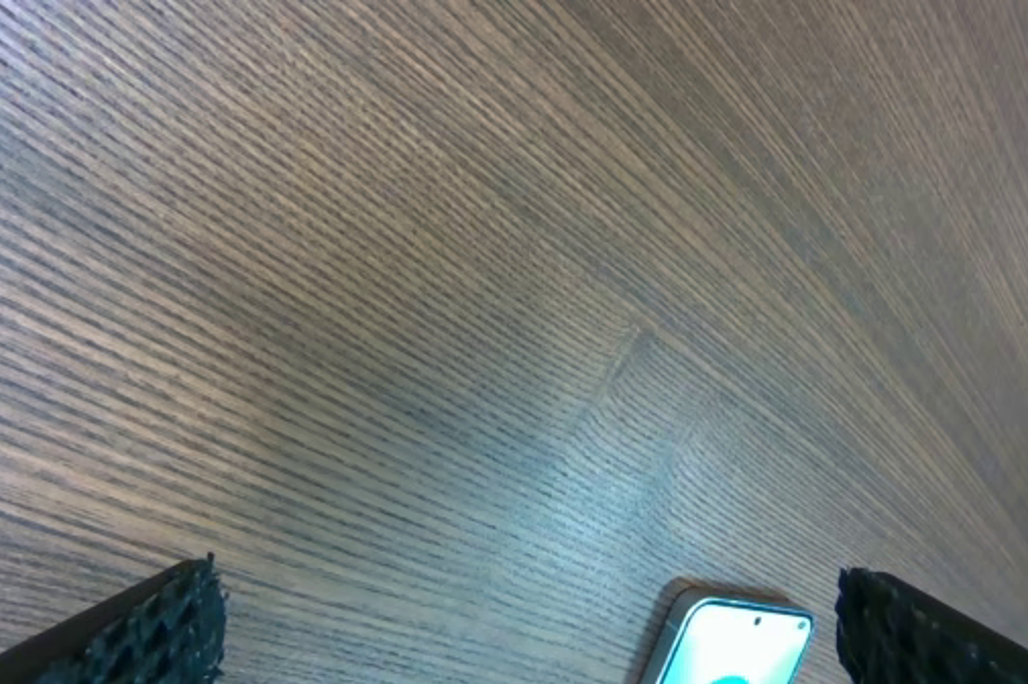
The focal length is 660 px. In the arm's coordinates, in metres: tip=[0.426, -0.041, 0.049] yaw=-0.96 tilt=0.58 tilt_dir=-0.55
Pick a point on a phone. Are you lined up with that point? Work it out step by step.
Phone: at (733, 640)
Where the gripper would land: (391, 460)
Offset right in the image: about 0.110 m
Offset up in the image: about -0.082 m
Image right, in the arm's axes = (cos(yaw), sin(yaw)) = (cos(-0.96), sin(-0.96)) = (0.574, -0.819)
Image up, in the arm's axes = (-sin(yaw), cos(yaw)) = (0.819, 0.574)
Move = offset right * image right + offset up * image up = 0.110 * (0.574, -0.819) + (-0.082) * (0.819, 0.574) = (-0.004, -0.137) m
Target = tip + move = (0.426, -0.041) + (-0.004, -0.137) = (0.422, -0.178) m
Distance to move = sqrt((-0.004)^2 + (-0.137)^2) = 0.137 m
Lined up (within 0.02 m)? 0.137 >= 0.02, so no
